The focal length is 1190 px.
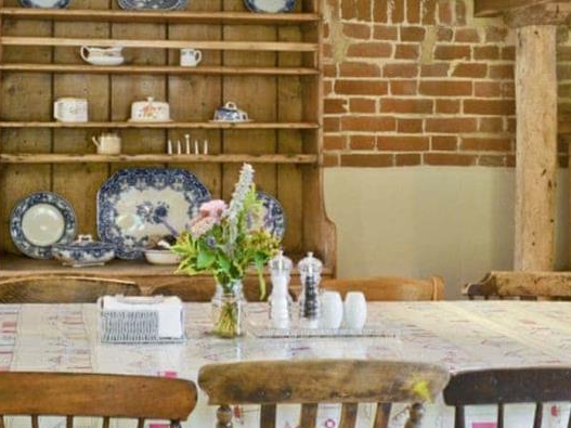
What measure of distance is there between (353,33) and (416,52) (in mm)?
301

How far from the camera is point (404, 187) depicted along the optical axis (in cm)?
529

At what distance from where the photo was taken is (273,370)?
2066 millimetres

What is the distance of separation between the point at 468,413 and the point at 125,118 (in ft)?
9.50

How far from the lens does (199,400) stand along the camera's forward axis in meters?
2.43

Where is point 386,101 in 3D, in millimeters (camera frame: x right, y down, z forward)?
(448, -501, 5254)

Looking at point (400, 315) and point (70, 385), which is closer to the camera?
point (70, 385)

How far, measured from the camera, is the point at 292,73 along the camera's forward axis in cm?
488

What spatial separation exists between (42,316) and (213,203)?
0.66 m

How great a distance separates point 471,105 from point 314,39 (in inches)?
32.0

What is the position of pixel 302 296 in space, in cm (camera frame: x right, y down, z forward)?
(5, 21, 309)

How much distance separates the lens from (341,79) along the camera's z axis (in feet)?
17.1

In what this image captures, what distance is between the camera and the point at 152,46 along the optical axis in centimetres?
481

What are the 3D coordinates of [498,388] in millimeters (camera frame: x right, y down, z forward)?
(393, 321, 2204)

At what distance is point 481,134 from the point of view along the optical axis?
210 inches

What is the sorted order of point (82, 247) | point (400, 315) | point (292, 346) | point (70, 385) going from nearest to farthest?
point (70, 385), point (292, 346), point (400, 315), point (82, 247)

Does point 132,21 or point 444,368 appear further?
point 132,21

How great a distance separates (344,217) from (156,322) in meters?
2.47

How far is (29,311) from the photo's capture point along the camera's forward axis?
3.34m

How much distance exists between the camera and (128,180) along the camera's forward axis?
5.05 m

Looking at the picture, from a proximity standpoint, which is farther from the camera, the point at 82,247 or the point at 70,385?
the point at 82,247

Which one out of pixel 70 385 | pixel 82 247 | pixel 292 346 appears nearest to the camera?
pixel 70 385

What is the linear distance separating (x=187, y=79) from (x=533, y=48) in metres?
1.48
